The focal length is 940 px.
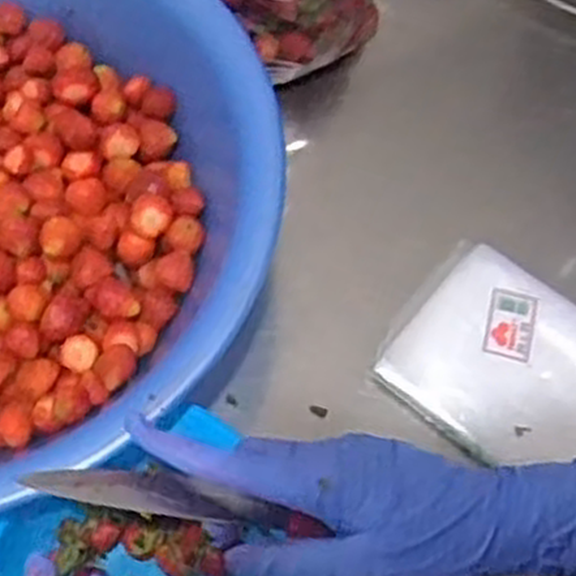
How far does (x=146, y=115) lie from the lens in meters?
0.646

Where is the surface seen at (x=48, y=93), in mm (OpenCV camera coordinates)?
(-164, -133, 628)

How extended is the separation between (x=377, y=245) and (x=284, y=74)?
0.472 feet

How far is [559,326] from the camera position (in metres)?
0.628

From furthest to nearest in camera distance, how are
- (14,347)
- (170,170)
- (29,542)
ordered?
(170,170), (14,347), (29,542)

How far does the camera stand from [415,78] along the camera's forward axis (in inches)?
29.35

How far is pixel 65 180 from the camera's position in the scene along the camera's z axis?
2.043ft

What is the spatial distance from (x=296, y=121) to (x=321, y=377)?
220 mm

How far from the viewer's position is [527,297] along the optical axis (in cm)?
63.3

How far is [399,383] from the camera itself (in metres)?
0.605

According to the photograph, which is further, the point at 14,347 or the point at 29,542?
the point at 14,347

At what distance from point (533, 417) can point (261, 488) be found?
25.9 centimetres

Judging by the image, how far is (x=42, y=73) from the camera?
642 mm

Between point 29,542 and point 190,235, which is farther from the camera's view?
point 190,235

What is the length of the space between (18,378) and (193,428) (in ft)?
0.424

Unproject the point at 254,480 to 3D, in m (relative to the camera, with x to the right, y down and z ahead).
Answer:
(-0.014, 0.079, 0.396)

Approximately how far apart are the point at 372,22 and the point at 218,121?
176 millimetres

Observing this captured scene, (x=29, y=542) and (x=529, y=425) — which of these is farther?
(x=529, y=425)

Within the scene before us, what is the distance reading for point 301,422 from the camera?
1.997 ft

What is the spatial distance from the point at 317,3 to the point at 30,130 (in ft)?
0.711

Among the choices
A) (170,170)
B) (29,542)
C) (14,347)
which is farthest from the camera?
(170,170)

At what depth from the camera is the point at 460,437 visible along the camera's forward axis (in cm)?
59.8

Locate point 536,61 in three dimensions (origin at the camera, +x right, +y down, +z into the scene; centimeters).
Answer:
(19.6, -18.0, 75.4)
